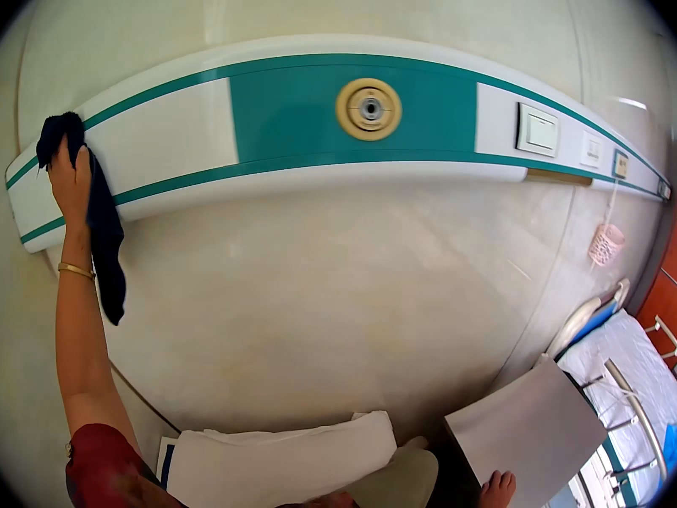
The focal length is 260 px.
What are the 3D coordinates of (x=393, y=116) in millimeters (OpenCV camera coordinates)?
(60, -150, 252)

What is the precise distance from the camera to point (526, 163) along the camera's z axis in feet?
1.027

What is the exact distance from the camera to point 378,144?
0.268 meters

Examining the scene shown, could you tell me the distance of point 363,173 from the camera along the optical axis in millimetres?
319

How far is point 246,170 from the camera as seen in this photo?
25.6cm

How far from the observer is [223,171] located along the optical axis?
0.252 meters

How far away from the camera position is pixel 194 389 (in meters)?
0.496

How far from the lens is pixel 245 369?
19.33 inches

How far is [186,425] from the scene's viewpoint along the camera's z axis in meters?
0.556

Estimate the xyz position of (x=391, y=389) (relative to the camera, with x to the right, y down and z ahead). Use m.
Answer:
(0.144, 0.365, 0.628)

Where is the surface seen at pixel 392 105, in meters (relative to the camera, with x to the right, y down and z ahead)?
(0.059, -0.160, 0.245)

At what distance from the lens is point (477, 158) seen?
11.90 inches
